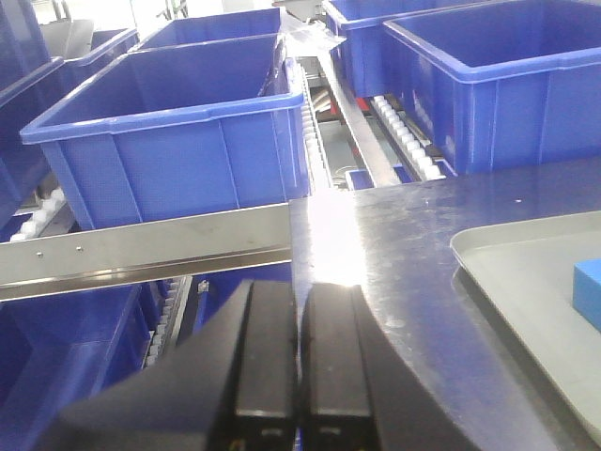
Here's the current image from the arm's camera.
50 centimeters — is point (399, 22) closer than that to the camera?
No
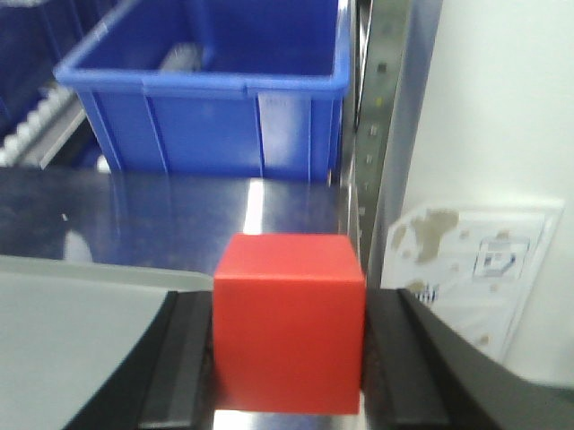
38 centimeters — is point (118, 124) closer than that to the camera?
No
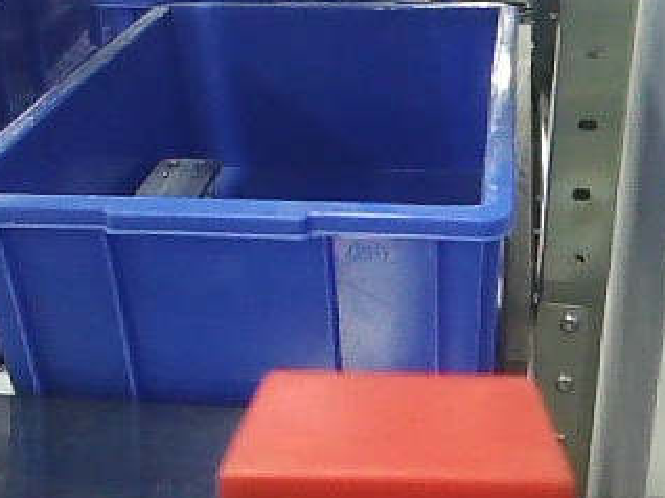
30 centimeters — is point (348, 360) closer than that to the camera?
No
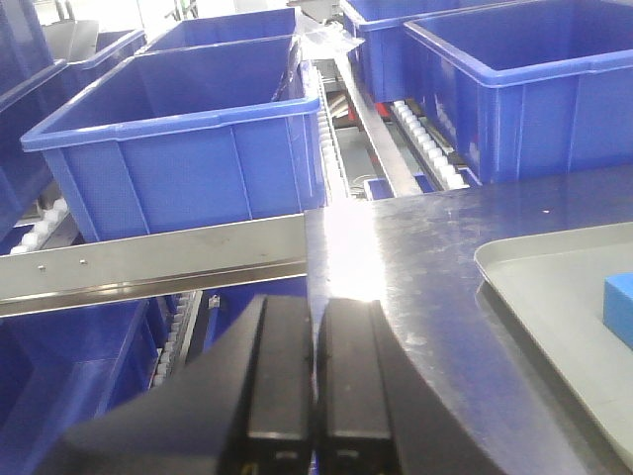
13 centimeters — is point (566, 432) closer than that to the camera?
No
